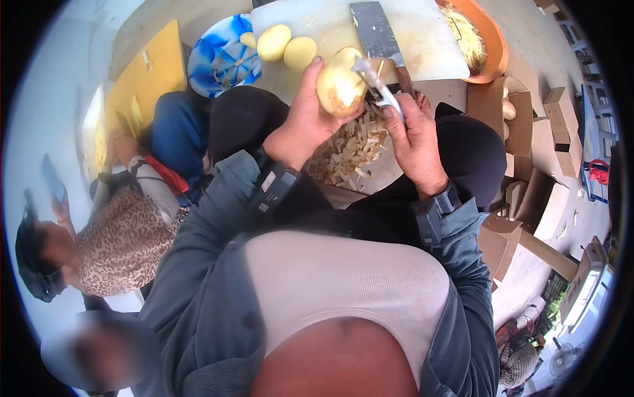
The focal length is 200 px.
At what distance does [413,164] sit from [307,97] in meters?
0.161

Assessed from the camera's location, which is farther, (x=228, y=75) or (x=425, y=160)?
(x=228, y=75)

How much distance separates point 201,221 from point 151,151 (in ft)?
1.432

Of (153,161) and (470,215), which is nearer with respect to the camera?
(470,215)

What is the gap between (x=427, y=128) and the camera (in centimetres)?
20.7

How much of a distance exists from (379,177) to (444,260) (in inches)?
19.75

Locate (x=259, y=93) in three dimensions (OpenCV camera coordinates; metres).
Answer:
(-0.092, -0.168, 0.305)

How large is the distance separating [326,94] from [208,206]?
22.3cm

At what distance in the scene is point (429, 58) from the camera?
1.229ft

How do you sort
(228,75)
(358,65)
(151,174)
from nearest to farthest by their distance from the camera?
1. (358,65)
2. (151,174)
3. (228,75)

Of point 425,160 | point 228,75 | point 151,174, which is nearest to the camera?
point 425,160

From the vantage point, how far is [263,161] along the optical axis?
0.255m

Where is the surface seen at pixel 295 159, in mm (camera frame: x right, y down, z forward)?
(-25, -45, 273)

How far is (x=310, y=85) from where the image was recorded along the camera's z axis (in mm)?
243

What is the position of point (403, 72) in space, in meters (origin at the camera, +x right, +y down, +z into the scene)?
(0.209, -0.280, 0.378)

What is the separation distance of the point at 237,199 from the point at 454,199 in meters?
0.291

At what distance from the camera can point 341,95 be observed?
0.786 ft

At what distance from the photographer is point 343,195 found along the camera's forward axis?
695mm

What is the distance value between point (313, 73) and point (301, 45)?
21.5 cm

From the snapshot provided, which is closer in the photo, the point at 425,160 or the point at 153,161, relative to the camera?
the point at 425,160

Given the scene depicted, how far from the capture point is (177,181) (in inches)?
18.23

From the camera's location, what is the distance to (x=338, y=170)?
28.68 inches

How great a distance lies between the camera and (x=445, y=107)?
601 mm
